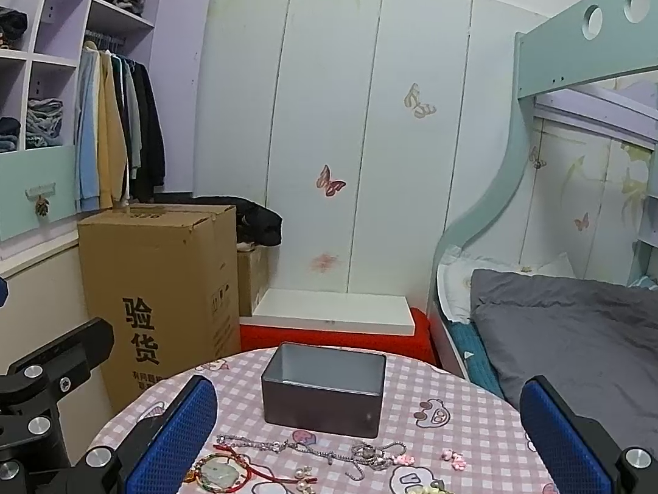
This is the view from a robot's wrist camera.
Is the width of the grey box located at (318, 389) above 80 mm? yep
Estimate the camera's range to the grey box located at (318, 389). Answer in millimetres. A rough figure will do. It's about 408 mm away.
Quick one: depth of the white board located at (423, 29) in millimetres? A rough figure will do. Somewhere near 1359 mm.
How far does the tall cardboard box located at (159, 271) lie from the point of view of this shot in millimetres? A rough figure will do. 918 mm or so.
